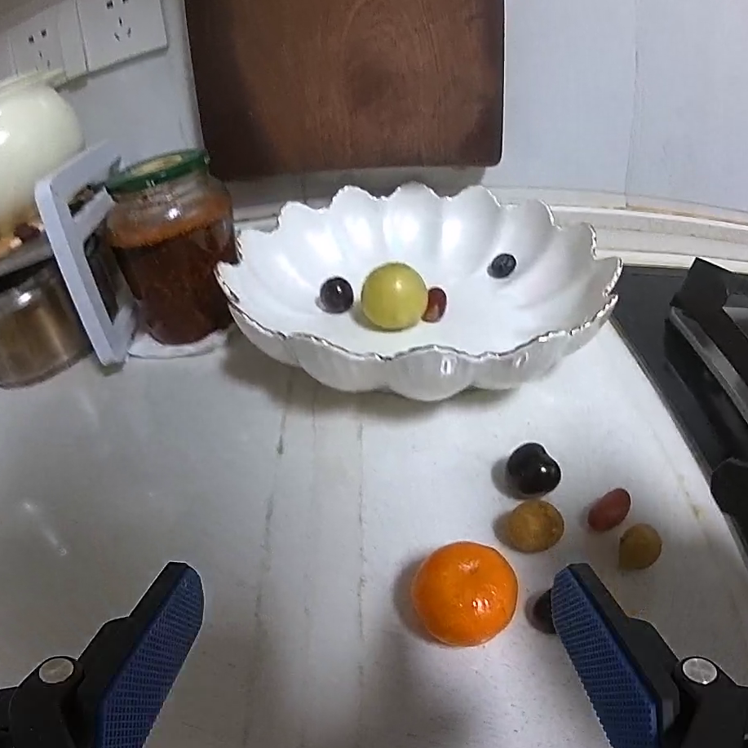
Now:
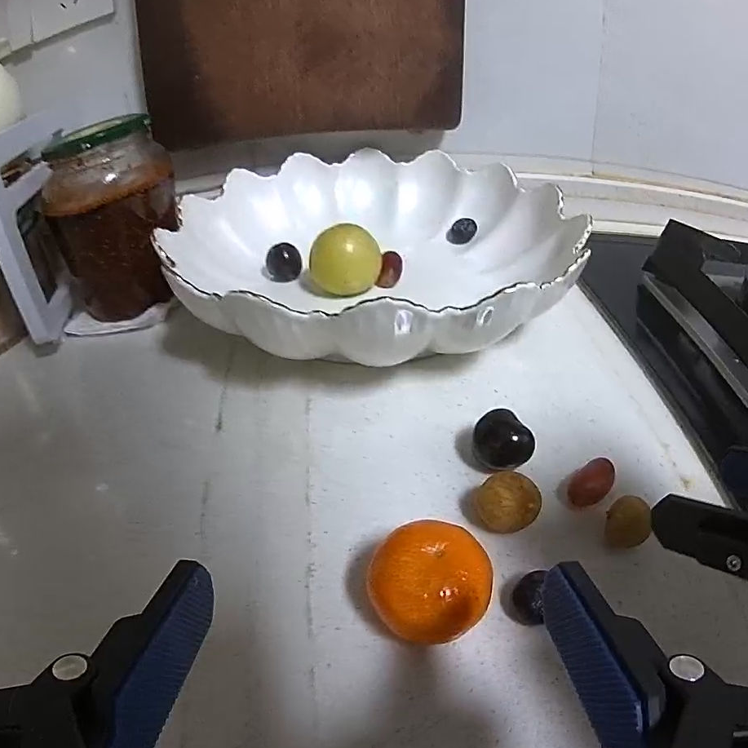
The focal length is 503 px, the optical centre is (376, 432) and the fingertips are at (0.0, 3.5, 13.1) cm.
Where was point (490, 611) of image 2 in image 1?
[515, 620]
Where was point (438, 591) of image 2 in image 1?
[471, 602]
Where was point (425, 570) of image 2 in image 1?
[461, 584]
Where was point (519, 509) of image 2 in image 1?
[543, 533]
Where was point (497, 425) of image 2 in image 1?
[528, 457]
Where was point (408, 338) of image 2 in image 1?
[452, 379]
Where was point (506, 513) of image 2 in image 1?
[532, 536]
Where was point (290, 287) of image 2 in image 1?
[343, 319]
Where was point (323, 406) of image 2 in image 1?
[374, 434]
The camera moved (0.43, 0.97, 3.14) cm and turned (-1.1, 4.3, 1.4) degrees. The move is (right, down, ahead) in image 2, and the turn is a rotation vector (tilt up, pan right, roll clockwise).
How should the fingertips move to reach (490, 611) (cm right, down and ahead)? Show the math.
Same point in image 1: (515, 620)
Lens distortion: too large to triangulate
Depth ≈ 18.4 cm
Right of the camera ≈ 4.4 cm
Down from the camera ≈ 7.0 cm
Offset = (right, down, depth) - fingertips = (4.4, 7.0, 18.4) - (0.0, 3.5, 13.1) = (4.4, 3.5, 5.3) cm
Between the fingers? no
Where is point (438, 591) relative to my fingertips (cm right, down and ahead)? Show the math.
Same point in image 1: (471, 602)
Lens distortion: small
Without the rotation = (471, 602) rotated by (1.1, -4.3, -1.4) degrees = (436, 588)
Shift in y = 588 - 591 = -3 px, too small to triangulate
Depth ≈ 15.7 cm
Right of the camera ≈ 2.0 cm
Down from the camera ≈ 5.2 cm
Offset = (right, down, depth) - fingertips = (2.0, 5.2, 15.7) - (0.0, 3.5, 13.1) = (2.0, 1.7, 2.6) cm
Between the fingers? no
